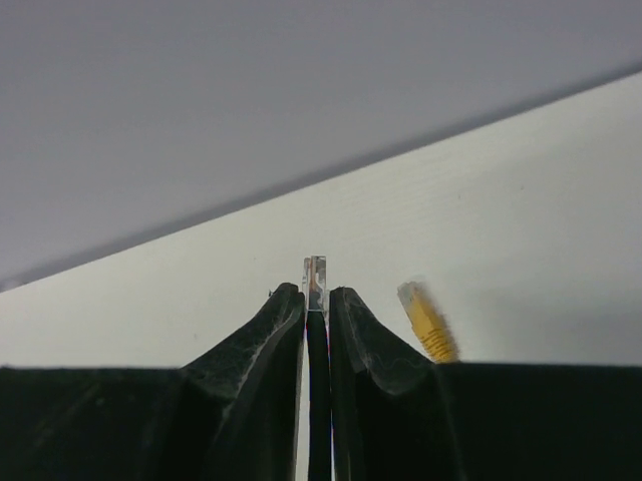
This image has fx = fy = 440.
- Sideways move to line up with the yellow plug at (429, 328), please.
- 58 mm to the right
